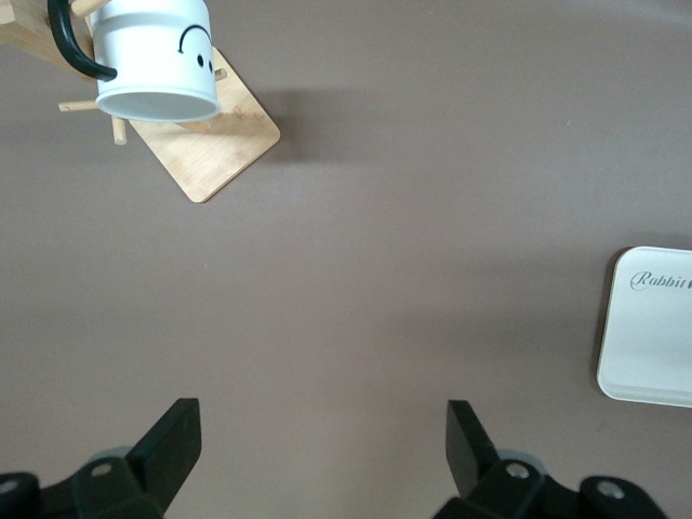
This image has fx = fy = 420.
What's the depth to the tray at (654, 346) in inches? 23.2 inches
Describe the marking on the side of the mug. The mug has a simple black face with dot eyes and a curved mouth, seen upside down.
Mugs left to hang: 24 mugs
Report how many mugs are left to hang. 24 mugs
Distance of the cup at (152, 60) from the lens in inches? 11.7 inches
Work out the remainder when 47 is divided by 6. The remainder is 5, since 6 times 7 is 42.
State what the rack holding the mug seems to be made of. The rack seems to be made of light-coloured wood.
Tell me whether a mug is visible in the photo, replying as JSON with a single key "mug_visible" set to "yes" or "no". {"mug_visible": "yes"}
